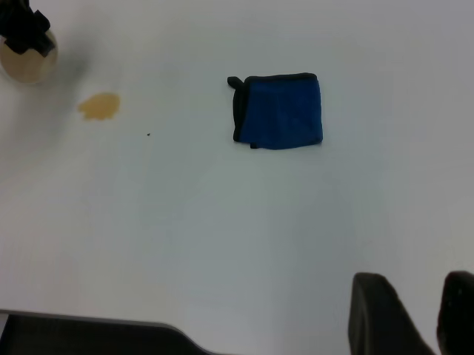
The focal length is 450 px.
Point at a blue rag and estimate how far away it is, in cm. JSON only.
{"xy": [281, 110], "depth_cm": 58.8}
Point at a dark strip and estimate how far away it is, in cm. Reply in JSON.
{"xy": [89, 333], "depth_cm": 47.5}
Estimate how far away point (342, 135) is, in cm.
57.8
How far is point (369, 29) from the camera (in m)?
0.670
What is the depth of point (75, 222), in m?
0.532
